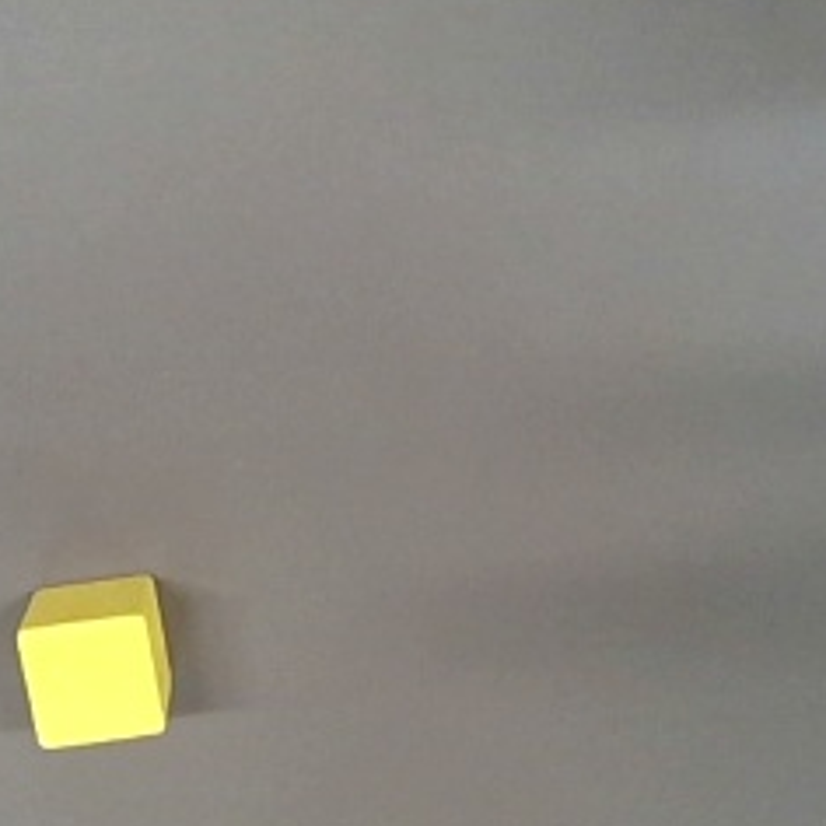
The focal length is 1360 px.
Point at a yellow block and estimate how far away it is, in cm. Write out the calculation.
Position in the image: (89, 645)
Edges: (84, 585), (105, 741)
Apparent size = √((105 - 84)² + (741 - 585)²) = 157 px
Actual size ≈ 6.2 cm
Depth = focal length · actual size / apparent size = 1360 · 6.2 / 157 = 53.7 cm
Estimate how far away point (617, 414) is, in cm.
53.5
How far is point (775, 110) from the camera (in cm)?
50.6
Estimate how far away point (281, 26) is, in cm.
50.1
